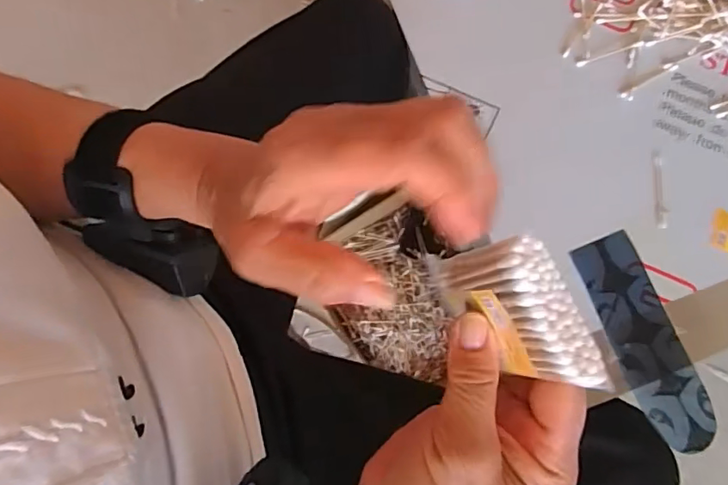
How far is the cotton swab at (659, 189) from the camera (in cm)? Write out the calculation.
Opposite edges: (657, 151), (662, 229)
Real span: about 7.6 cm
Apparent span = sqrt((662 - 657)^2 + (229 - 151)^2) = 78 px
Focal length: about 520 px
Depth = focal length * real span / apparent span = 520 * 7.6 / 78 = 50.7 cm
